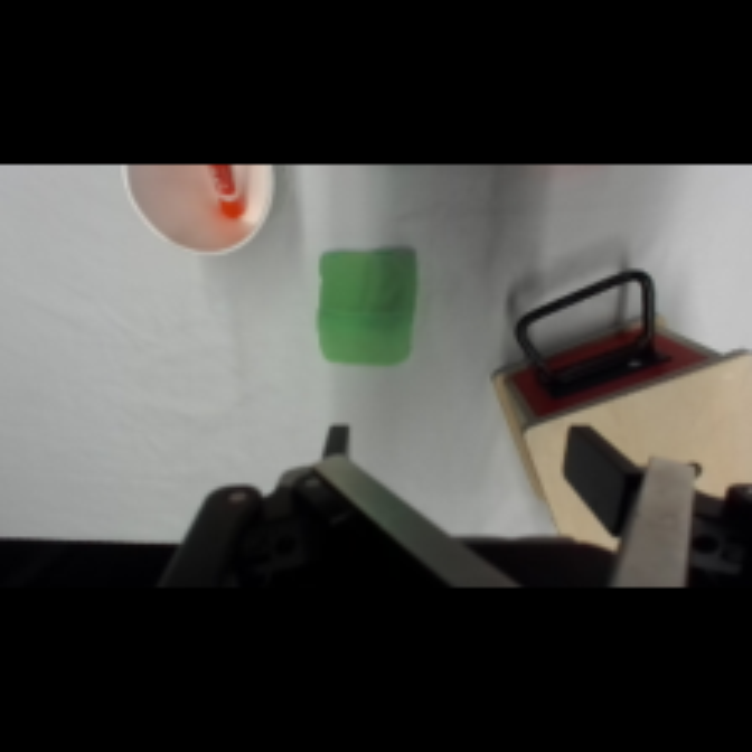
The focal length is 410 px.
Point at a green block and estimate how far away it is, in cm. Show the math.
Position in the image: (367, 307)
Opposite edges: (367, 253), (367, 364)
Size in pixels = 364 − 253 = 111 px
True size ≈ 9.3 cm
Distance from the camera = focal length × true size / size in pixels = 410 × 9.3 / 111 = 34.4 cm
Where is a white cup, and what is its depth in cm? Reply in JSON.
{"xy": [179, 206], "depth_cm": 28.0}
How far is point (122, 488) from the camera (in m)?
0.454
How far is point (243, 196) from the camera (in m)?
0.325
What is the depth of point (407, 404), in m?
0.396
